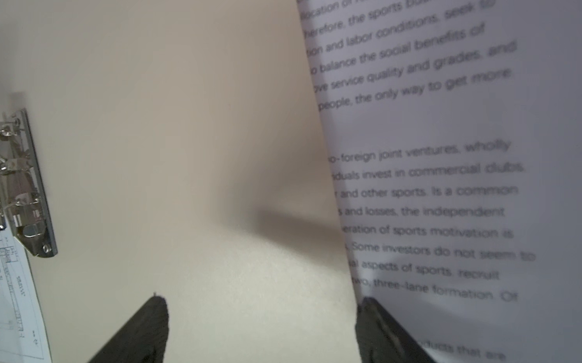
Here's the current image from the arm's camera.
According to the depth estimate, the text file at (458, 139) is 9.0 centimeters from the camera.
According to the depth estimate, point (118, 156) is 13.8 centimeters from the camera.
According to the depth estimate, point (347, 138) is 10.0 centimeters from the camera.
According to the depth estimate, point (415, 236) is 9.9 centimeters from the camera.
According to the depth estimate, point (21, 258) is 19.7 centimeters from the camera.
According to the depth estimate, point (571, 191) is 8.4 centimeters from the camera.
